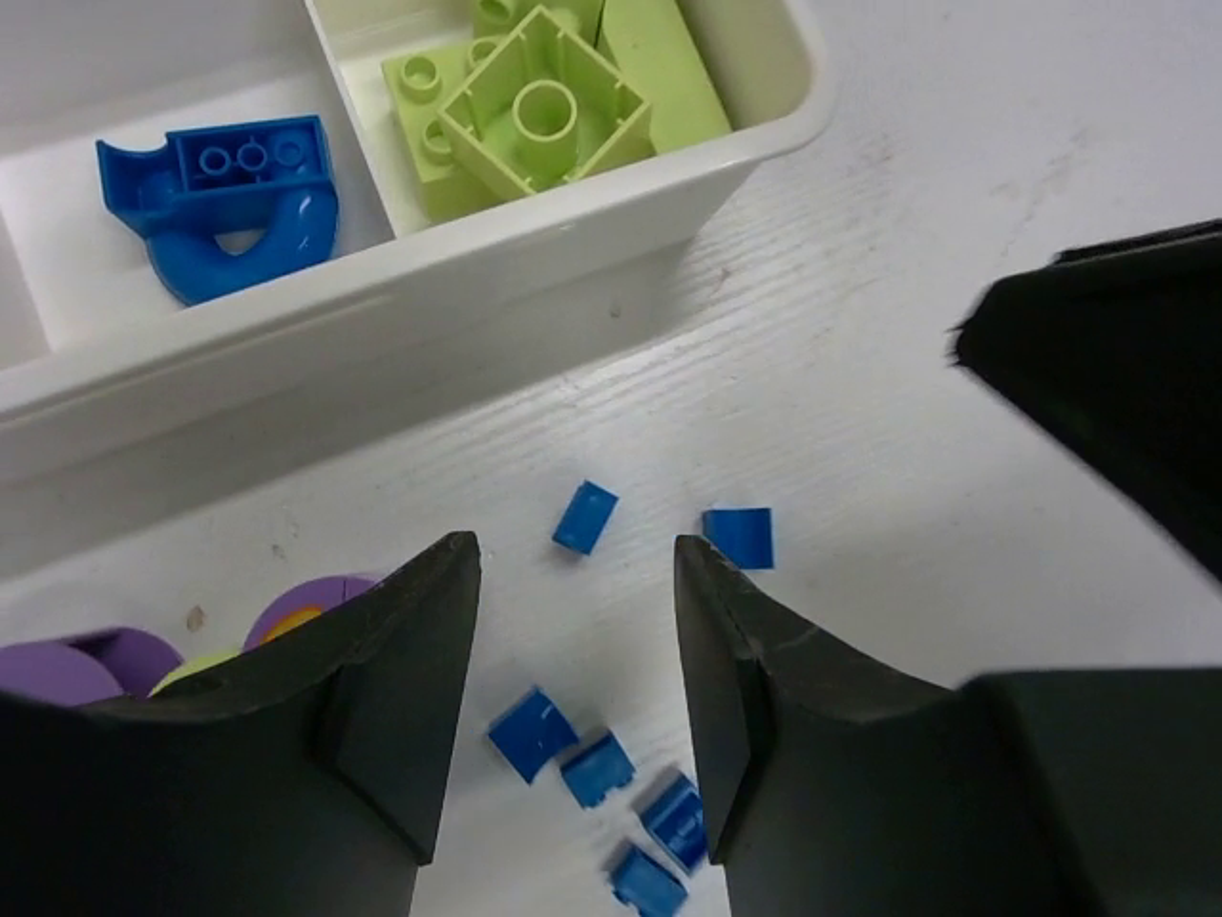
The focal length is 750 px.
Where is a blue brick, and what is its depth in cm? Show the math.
Pixel: (531, 734)
Edge pixels: (507, 757), (560, 711)
Apparent size = sqrt((560 - 507)**2 + (757 - 711)**2) = 70 px
True size ~ 1.6 cm
Distance = focal length * true size / apparent size = 750 * 1.6 / 70 = 17.1 cm
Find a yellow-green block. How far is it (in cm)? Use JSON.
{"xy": [646, 42], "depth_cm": 16.8}
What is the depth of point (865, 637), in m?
0.20
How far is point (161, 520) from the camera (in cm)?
17.8
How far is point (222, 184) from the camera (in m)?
0.17
